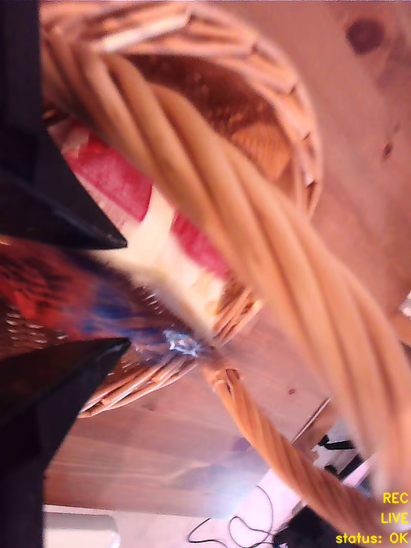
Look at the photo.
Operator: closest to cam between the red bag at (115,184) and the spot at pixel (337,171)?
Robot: The red bag at (115,184)
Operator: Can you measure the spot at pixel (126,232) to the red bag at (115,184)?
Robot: 2.2 cm
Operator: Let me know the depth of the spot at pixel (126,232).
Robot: 17.6 cm
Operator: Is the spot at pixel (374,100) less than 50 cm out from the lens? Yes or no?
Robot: Yes
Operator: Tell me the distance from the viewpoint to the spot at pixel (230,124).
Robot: 24.2 cm
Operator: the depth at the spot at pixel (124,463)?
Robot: 40.8 cm
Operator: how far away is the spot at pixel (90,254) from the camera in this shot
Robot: 17.1 cm
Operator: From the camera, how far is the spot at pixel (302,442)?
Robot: 55.1 cm
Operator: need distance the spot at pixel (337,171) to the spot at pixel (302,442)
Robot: 38.2 cm
